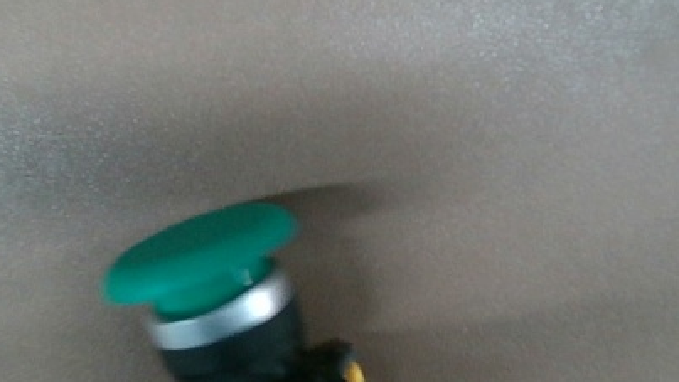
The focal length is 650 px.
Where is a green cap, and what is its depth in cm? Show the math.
Pixel: (199, 253)
Endpoints: (118, 304), (294, 216)
Size in the image = √((294 − 118)² + (304 − 216)²) = 197 px
Physical size ≈ 3.8 cm
Distance = focal length × physical size ÷ size in the image = 650 × 3.8 ÷ 197 = 12.5 cm
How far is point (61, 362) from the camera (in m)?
0.157
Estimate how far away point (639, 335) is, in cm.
14.6
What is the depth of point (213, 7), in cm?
14.1
